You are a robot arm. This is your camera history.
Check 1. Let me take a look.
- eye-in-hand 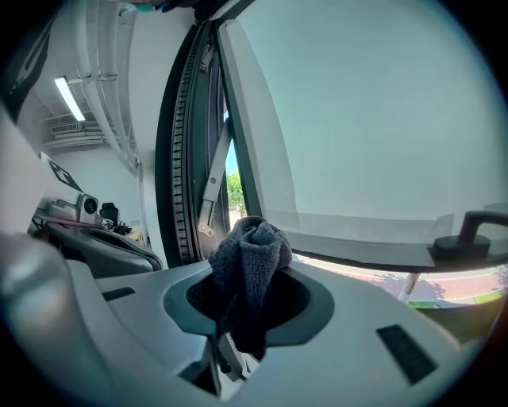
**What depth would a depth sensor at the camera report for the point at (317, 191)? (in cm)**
19 cm

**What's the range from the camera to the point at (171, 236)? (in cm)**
19 cm

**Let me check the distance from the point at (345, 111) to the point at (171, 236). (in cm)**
35 cm

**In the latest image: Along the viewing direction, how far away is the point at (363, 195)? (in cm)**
14 cm

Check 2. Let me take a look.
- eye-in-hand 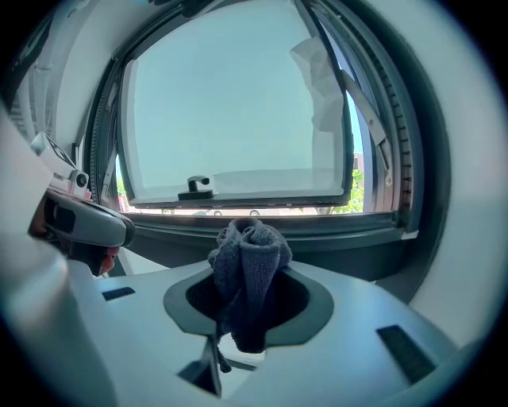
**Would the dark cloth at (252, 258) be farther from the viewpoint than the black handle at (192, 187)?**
no

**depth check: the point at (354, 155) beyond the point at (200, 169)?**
no

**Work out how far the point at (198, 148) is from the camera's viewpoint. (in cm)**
31 cm

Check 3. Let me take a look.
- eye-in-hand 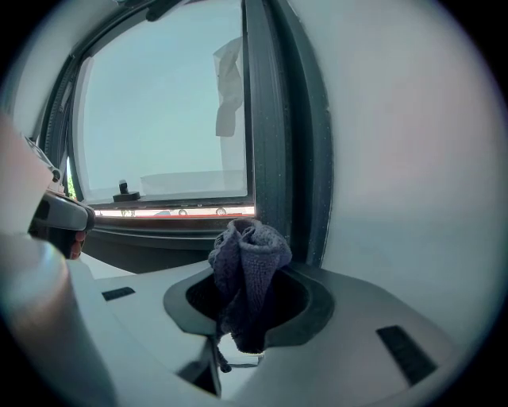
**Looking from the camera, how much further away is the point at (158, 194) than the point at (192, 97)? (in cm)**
8 cm

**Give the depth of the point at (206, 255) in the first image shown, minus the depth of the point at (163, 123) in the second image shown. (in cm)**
-10 cm

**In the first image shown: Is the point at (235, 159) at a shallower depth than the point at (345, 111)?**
no

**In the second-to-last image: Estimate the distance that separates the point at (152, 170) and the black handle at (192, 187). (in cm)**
24 cm

